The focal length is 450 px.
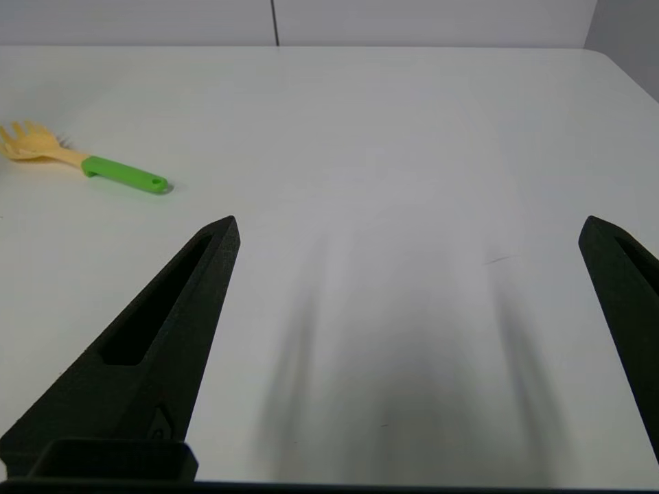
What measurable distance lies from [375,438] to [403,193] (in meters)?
0.189

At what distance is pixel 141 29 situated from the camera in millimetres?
618

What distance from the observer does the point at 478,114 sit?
420 mm

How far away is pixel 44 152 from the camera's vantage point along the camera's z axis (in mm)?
387

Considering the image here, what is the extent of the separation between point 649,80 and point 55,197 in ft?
2.051

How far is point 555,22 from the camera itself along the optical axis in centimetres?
53.0

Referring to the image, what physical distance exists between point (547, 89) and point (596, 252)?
408mm

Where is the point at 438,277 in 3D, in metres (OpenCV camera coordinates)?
(0.066, 0.018, 0.263)

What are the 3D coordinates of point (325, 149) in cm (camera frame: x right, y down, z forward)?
(-0.2, -8.6, 39.0)

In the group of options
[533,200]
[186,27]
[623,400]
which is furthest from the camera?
[186,27]

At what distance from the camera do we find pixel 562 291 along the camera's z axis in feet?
0.797

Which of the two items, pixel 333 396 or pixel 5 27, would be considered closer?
pixel 333 396

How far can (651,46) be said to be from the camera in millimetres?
481

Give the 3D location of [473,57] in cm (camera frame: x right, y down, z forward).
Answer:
(17.8, -23.4, 53.2)

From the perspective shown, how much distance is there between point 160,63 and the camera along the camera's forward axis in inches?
22.45

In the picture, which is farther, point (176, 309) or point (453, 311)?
point (453, 311)

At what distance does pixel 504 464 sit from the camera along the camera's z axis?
0.593 feet

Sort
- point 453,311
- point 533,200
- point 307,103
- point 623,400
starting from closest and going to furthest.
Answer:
point 623,400 → point 453,311 → point 533,200 → point 307,103

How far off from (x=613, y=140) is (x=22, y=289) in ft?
1.499

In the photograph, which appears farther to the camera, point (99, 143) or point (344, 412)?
point (99, 143)

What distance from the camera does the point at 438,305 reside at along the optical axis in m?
0.248

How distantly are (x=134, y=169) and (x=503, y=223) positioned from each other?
279 millimetres

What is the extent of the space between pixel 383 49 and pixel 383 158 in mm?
274
